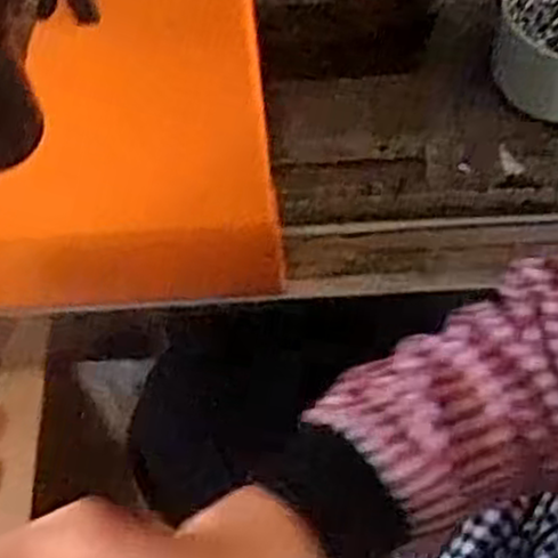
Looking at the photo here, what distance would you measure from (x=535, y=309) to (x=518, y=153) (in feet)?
0.663

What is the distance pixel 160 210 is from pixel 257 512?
14.3cm

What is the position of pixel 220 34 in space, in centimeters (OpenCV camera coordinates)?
(-2.1, -8.8, 33.3)

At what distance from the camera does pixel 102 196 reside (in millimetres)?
412

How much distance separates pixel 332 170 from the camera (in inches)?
23.67

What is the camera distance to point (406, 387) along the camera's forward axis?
40.7 cm

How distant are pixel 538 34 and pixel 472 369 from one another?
0.253 meters

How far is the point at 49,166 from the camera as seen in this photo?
15.99 inches

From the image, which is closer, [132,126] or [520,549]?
[132,126]

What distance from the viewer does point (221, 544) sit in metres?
0.357

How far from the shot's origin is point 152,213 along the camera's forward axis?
0.417 metres

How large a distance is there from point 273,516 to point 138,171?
159 mm

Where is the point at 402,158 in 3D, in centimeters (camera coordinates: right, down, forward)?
(8.1, -7.9, 59.8)

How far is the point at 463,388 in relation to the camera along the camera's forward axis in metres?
0.397

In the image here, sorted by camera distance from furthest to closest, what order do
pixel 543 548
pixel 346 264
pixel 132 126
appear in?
pixel 346 264 > pixel 543 548 > pixel 132 126

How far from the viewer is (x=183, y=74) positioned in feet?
1.156

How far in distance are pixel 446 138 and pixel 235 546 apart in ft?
1.089

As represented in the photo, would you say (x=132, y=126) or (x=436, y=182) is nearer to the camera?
(x=132, y=126)

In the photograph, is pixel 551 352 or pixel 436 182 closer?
pixel 551 352

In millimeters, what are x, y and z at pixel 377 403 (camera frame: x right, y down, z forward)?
(44, 56, 404)

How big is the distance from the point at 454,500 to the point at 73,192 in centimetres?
21.8

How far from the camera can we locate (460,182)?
23.27 inches

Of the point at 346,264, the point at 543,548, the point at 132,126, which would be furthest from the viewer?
the point at 346,264
